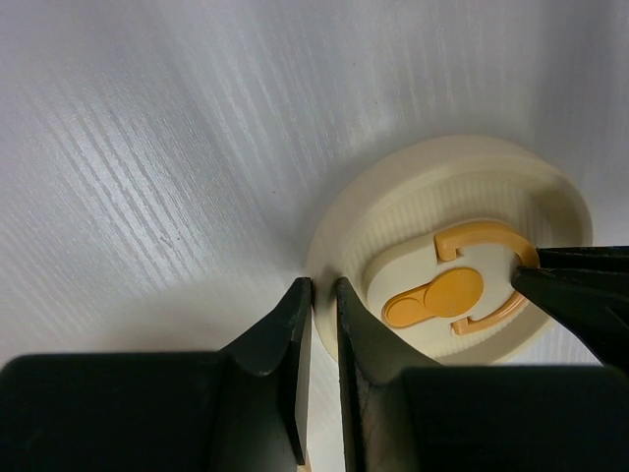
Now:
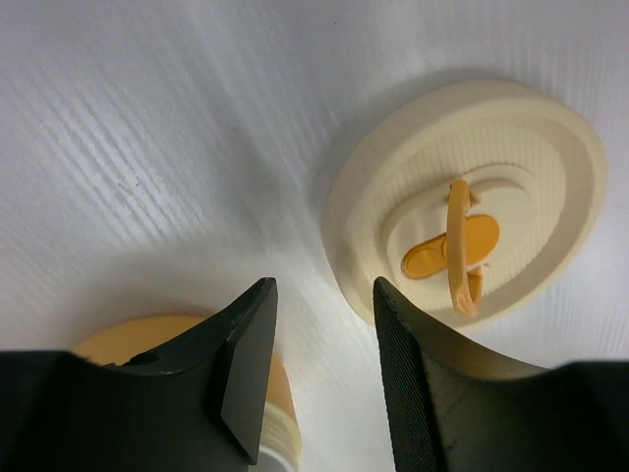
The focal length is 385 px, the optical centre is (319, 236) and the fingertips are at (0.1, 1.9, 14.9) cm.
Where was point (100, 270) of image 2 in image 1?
[133, 316]
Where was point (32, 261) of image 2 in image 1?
[70, 305]
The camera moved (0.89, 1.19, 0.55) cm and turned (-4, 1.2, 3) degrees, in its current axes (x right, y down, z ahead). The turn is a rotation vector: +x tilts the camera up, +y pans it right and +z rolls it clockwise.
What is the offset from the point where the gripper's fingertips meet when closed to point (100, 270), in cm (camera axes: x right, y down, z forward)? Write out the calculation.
Same point in image 1: (133, 316)
Lens distortion: small
Without the rotation = (133, 316) rotated by (4, -1.2, -3) degrees = (129, 299)
Shift in x = 129 - 100 = 29 px
Pixels from centre = 129 - 319 = -190 px
Depth = (focal length * move right - pixels from centre * move ahead) / shift = (385 * 0.89 - (-190) * 0.55) / 29 = (342.65 - (-104.5)) / 29 = 447.15 / 29 = 15.4 cm
Right of the camera = (x - centre x) * depth / focal length = (100 - 319) * 15.4 / 385 = -8.8 cm
Down from the camera = (y - centre y) * depth / focal length = (270 - 236) * 15.4 / 385 = 1.4 cm
Offset = (right, down, depth) - fingertips = (-8.8, 1.4, 15.4) - (0.1, 1.9, 14.9) = (-8.9, -0.5, 0.5) cm
Between the fingers? no
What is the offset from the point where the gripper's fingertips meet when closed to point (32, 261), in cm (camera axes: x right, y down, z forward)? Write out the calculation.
Same point in image 1: (70, 305)
Lens distortion: small
Without the rotation = (70, 305) rotated by (4, -1.2, -3) degrees = (65, 291)
Shift in x = 65 - 32 = 33 px
Pixels from centre = 65 - 319 = -254 px
Depth = (focal length * move right - pixels from centre * move ahead) / shift = (385 * 0.89 - (-254) * 0.55) / 33 = (342.65 - (-139.7)) / 33 = 482.35 / 33 = 14.6 cm
Right of the camera = (x - centre x) * depth / focal length = (32 - 319) * 14.6 / 385 = -10.9 cm
Down from the camera = (y - centre y) * depth / focal length = (261 - 236) * 14.6 / 385 = 0.9 cm
Offset = (right, down, depth) - fingertips = (-10.9, 0.9, 14.6) - (0.1, 1.9, 14.9) = (-11.0, -1.0, -0.3) cm
Between the fingers? no
